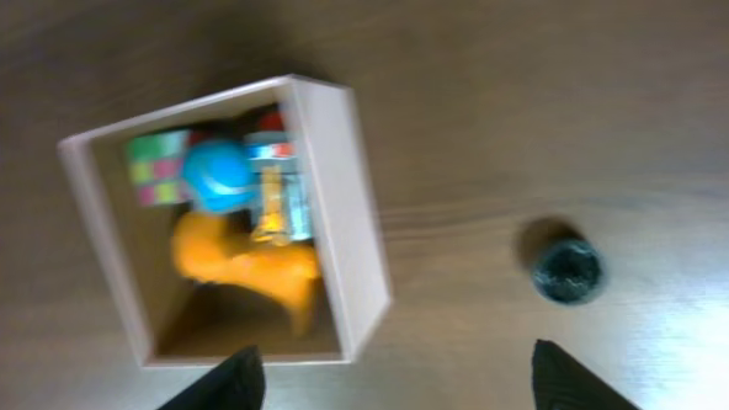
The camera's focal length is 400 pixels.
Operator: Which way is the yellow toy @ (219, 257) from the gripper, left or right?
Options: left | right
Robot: left
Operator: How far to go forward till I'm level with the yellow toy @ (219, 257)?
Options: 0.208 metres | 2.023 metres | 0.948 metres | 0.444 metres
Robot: 0.208 metres
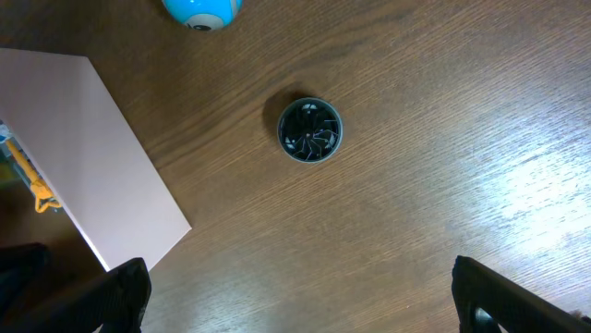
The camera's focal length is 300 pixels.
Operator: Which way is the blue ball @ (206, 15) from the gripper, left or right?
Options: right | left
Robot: left
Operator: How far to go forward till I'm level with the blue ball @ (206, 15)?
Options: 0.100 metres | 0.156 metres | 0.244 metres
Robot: 0.156 metres
